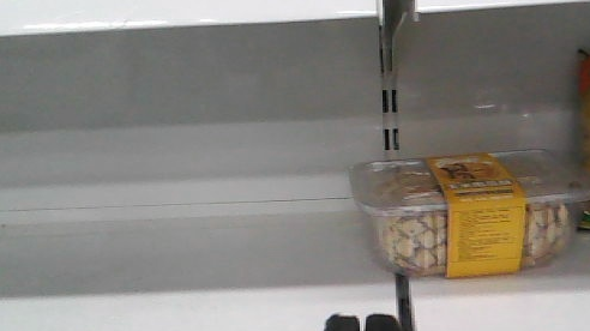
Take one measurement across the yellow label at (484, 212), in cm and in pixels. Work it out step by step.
Real span ≈ 7.1 cm
Edge pixels: (448, 219), (524, 205)
Span in pixels = √((524 - 448)² + (219 - 205)²) = 77 px
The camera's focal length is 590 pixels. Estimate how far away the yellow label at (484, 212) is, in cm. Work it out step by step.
Depth = focal length · real span / span in pixels = 590 · 7.1 / 77 = 54.4 cm
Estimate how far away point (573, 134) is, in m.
0.731
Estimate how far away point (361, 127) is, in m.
0.740
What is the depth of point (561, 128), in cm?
73.2
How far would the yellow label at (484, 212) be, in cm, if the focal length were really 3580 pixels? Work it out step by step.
Depth = focal length · real span / span in pixels = 3580 · 7.1 / 77 = 330.1 cm
